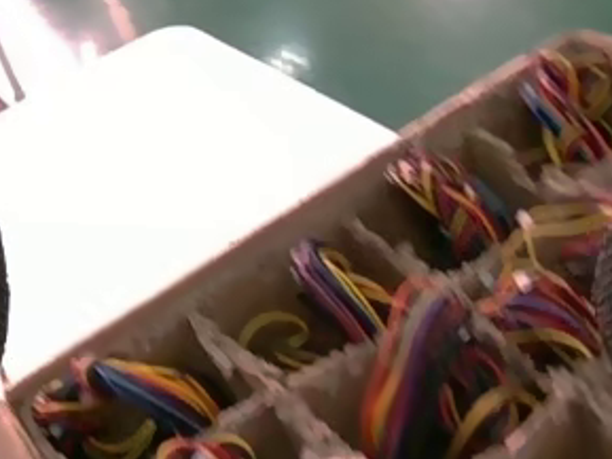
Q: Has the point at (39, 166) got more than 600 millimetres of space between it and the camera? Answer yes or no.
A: Yes.
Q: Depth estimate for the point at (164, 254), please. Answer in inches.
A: It's roughly 35.7 inches from the lens.
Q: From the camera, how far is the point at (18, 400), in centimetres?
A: Maybe 42.0 centimetres.
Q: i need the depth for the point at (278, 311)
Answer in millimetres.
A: Estimated at 470 millimetres.
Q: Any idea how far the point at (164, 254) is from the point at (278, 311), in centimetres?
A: Straight line: 45.5 centimetres.
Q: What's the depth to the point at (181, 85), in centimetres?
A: Maybe 116.6 centimetres.
